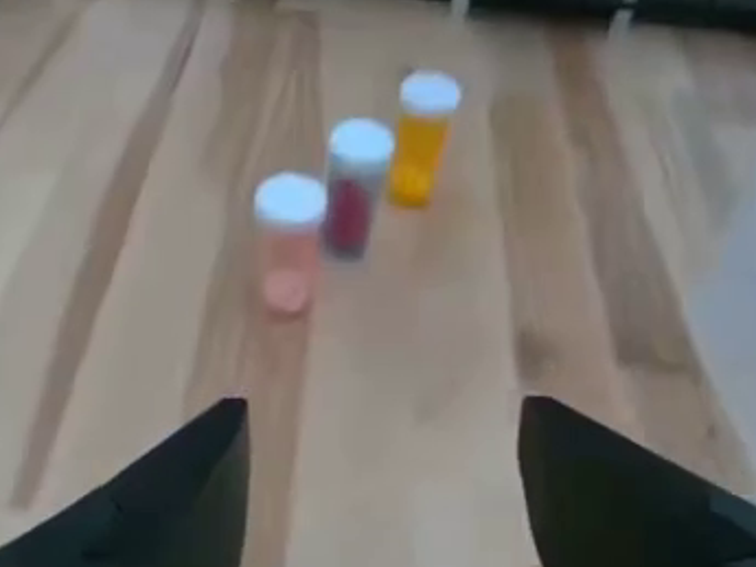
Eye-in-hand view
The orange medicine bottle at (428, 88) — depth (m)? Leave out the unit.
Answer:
0.313
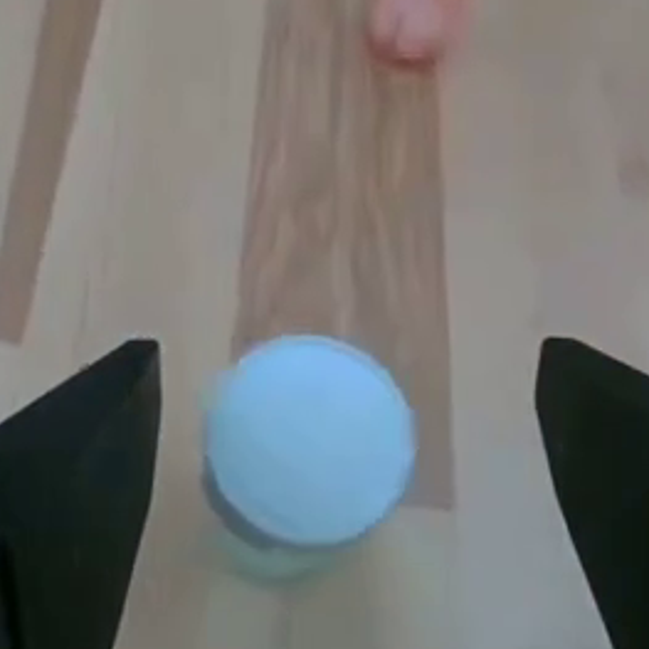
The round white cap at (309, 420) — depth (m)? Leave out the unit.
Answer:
0.098
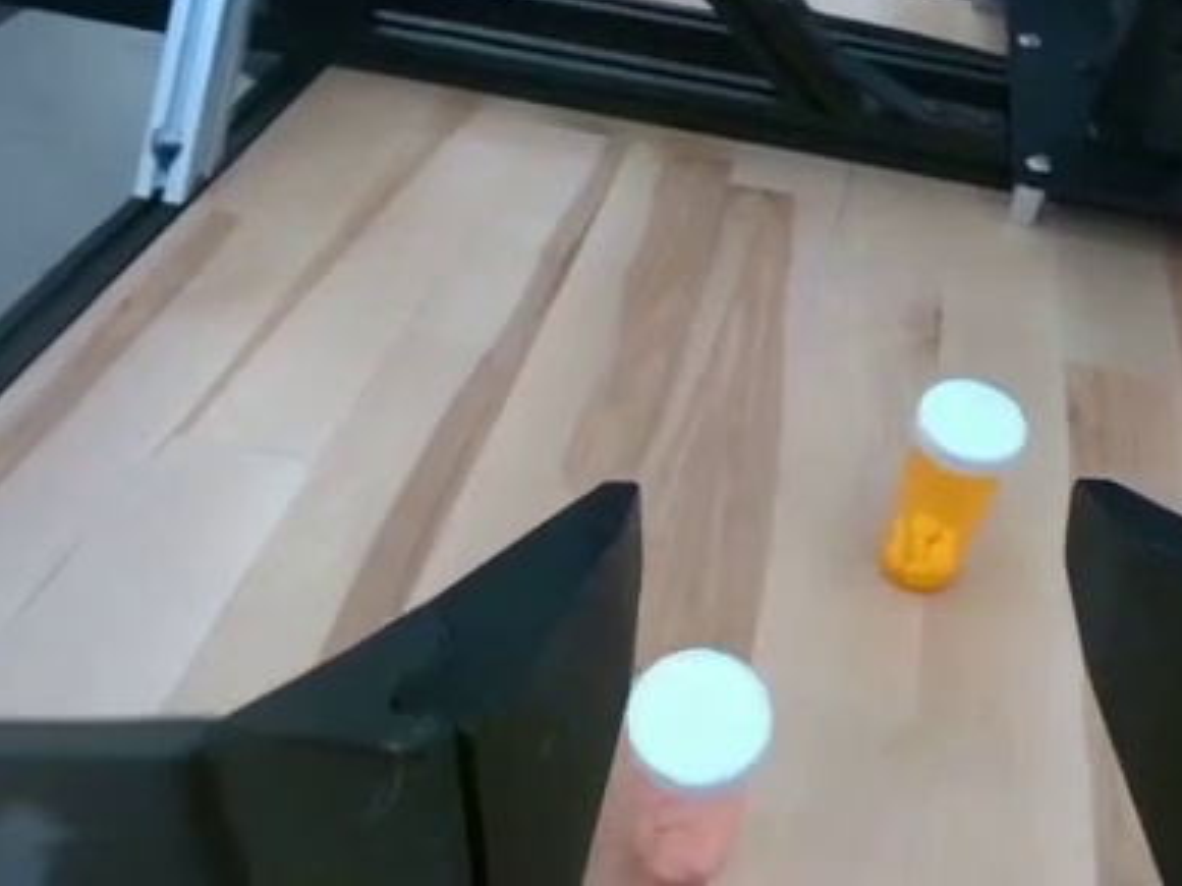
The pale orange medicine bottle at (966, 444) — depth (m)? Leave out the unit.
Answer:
0.235
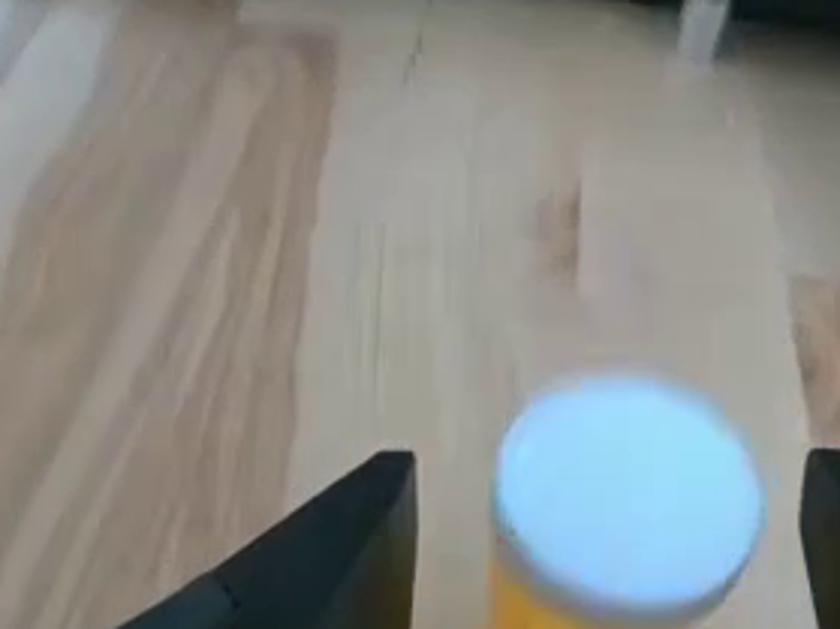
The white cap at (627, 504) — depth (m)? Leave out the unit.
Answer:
0.094
